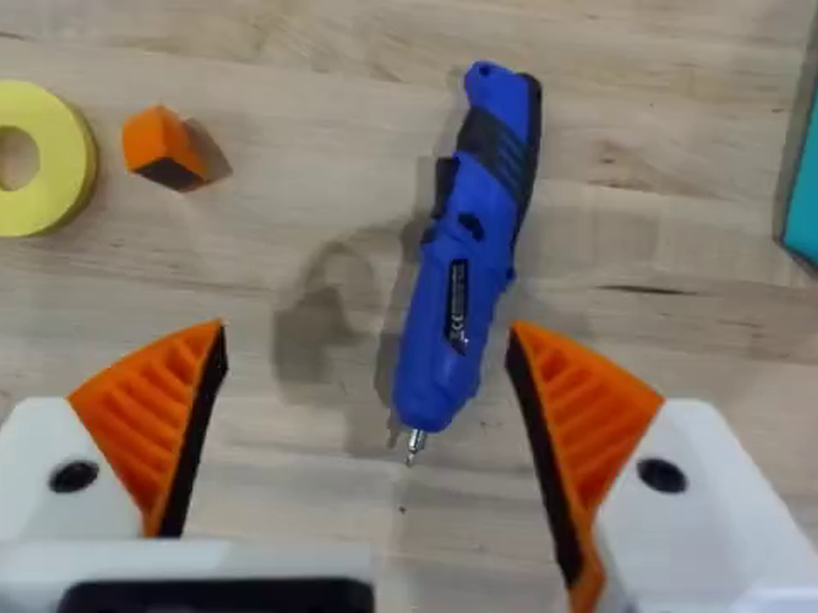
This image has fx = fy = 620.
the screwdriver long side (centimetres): 20.0
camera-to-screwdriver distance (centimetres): 33.2
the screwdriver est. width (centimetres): 5.4
